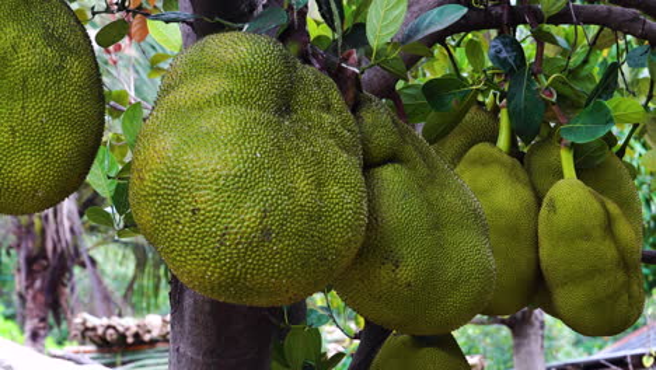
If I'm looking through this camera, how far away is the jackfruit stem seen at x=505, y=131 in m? Its depth is about 2.03 m.
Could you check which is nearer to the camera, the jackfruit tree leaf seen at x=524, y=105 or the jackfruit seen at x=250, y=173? The jackfruit.
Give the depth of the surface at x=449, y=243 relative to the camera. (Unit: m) About 1.59 m from the camera.
